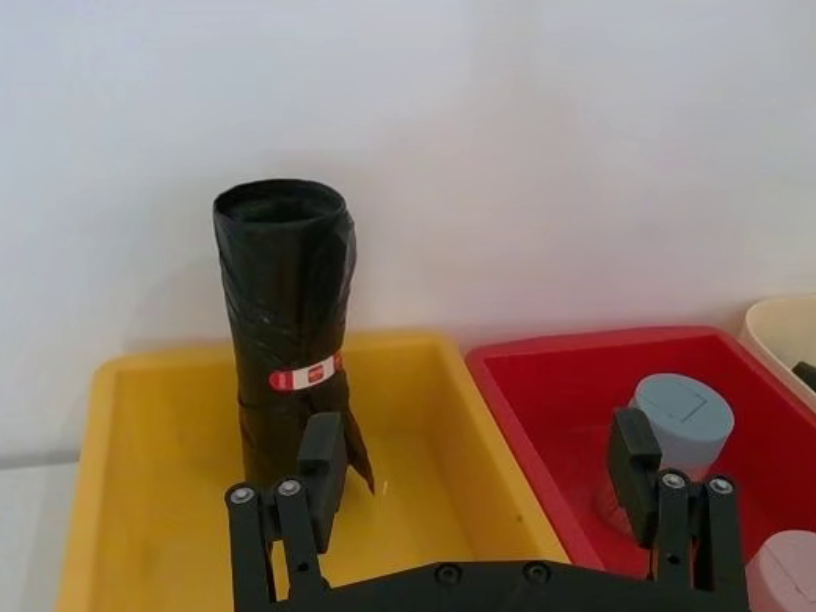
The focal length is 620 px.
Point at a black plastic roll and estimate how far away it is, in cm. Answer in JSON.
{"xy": [281, 231], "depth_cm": 23.1}
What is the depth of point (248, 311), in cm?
24.9
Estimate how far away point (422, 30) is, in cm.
25.8
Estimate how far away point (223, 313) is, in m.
0.326
